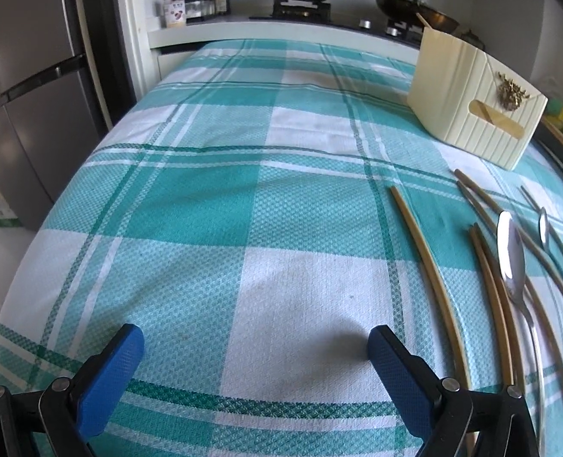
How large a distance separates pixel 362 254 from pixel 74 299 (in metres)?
0.158

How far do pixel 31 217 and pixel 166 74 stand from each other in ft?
3.424

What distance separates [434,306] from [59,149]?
3.353 ft

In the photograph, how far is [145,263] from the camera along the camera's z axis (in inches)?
4.86

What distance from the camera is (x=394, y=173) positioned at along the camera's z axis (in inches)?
7.57

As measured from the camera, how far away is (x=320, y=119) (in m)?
0.241

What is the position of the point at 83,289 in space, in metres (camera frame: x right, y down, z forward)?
(-0.104, 0.030, 0.109)

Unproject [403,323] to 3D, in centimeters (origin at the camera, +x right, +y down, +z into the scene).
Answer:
(6.1, 4.5, 11.4)

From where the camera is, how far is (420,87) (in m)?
0.273

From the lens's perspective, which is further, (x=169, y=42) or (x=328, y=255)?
(x=169, y=42)

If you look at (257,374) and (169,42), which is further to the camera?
(169,42)

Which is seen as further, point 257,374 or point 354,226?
point 354,226

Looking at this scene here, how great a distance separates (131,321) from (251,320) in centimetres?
5.6

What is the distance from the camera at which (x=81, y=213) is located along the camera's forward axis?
14.3 centimetres

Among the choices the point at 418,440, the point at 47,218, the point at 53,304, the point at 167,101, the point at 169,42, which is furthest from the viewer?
the point at 169,42

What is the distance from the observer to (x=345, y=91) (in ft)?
1.016

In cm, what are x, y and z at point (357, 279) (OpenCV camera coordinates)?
(3.9, 2.5, 12.9)

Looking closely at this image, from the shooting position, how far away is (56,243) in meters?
0.125

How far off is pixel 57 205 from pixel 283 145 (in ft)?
0.601

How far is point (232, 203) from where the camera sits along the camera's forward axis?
156 mm

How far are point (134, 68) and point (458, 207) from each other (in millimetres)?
696

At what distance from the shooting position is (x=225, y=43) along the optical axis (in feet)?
1.640

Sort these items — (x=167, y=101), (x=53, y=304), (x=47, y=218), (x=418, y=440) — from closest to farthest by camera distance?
(x=418, y=440) → (x=53, y=304) → (x=47, y=218) → (x=167, y=101)
